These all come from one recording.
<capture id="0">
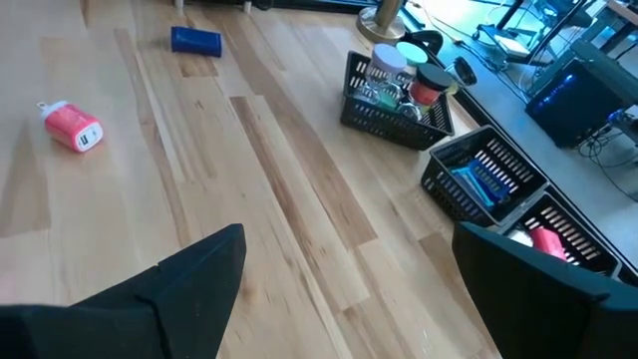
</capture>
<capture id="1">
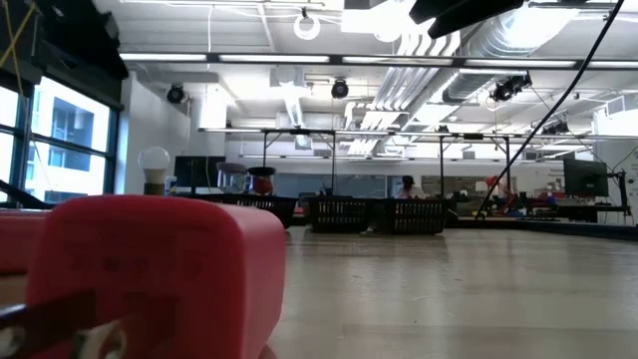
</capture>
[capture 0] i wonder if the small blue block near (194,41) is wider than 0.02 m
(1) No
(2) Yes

2

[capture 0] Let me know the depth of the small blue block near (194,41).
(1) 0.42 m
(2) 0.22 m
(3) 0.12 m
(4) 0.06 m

1

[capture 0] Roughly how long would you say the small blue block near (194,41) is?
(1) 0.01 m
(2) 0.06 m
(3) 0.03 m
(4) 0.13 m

2

